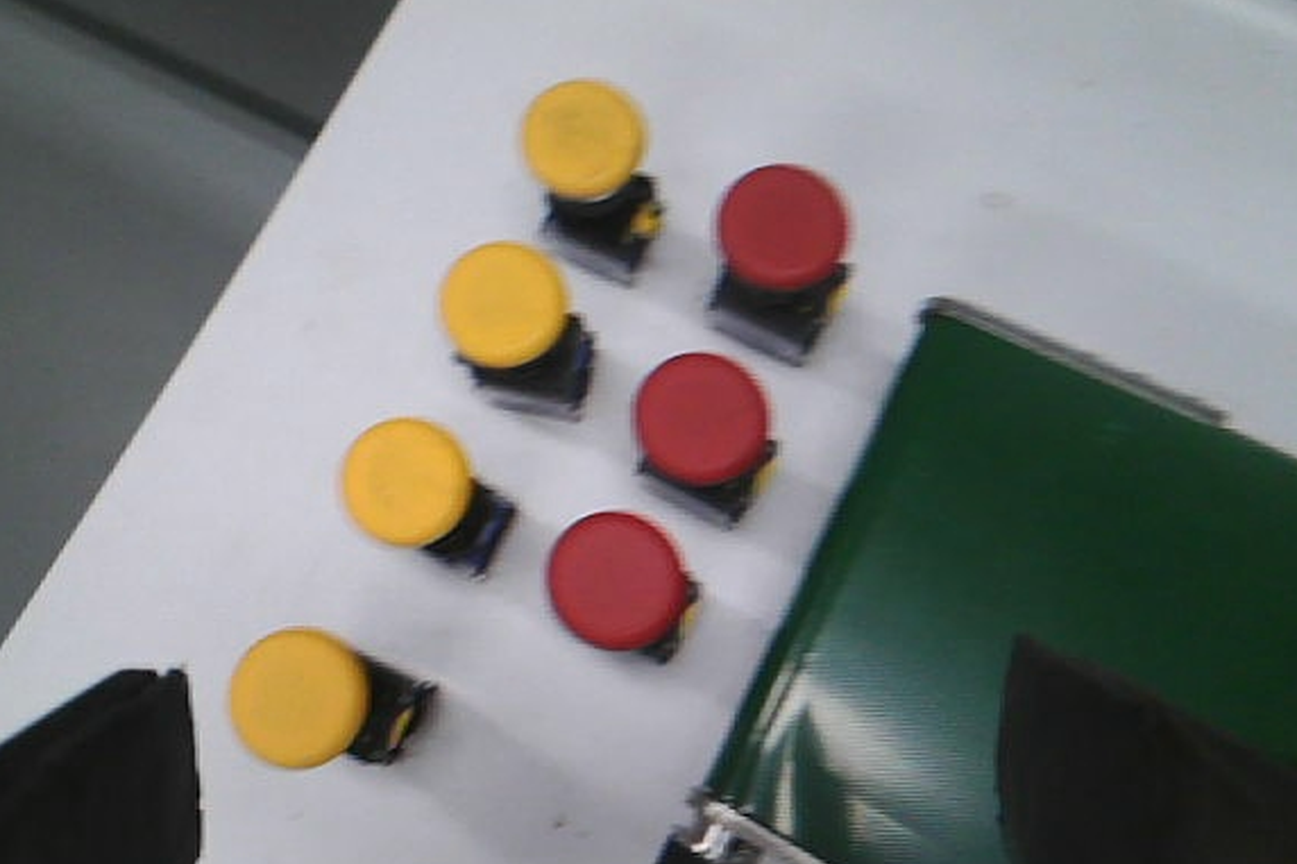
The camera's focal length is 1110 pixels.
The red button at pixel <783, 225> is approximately 36 mm in width.
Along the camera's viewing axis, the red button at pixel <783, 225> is 313 mm out.
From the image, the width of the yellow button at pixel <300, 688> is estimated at 37 mm.
